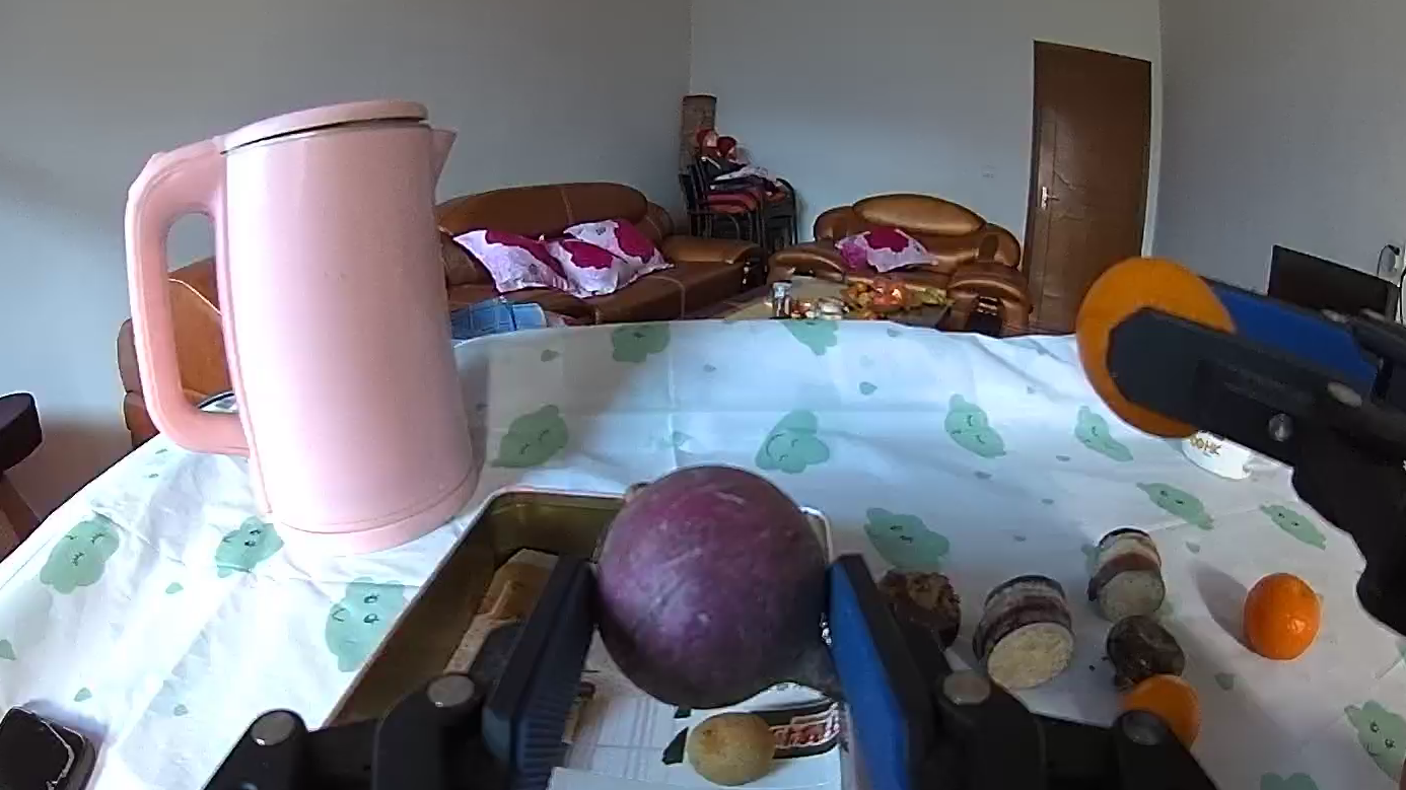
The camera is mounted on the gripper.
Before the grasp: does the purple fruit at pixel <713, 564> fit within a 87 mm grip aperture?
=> yes
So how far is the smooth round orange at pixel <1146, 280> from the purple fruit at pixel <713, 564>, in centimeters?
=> Roughly 10.3 cm in a straight line.
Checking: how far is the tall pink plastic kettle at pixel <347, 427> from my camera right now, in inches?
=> 10.8 in.
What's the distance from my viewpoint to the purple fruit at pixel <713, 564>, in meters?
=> The purple fruit at pixel <713, 564> sits about 0.103 m away.
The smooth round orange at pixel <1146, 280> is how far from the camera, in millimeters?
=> Around 102 mm.
